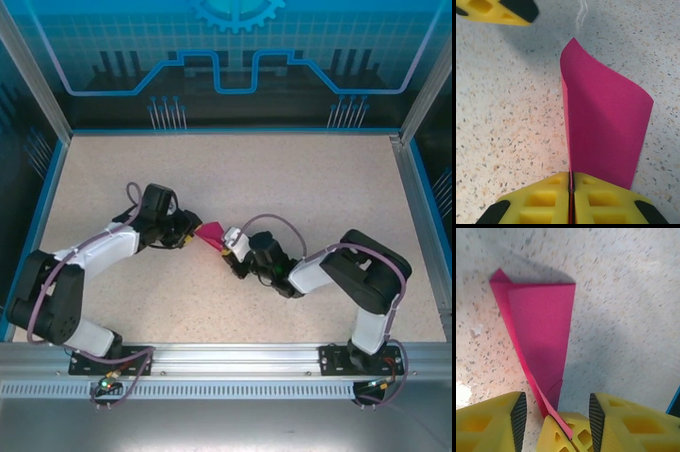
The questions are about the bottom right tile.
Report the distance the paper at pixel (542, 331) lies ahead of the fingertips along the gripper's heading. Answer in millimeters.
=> ~83 mm
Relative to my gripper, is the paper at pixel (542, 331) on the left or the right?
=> Left
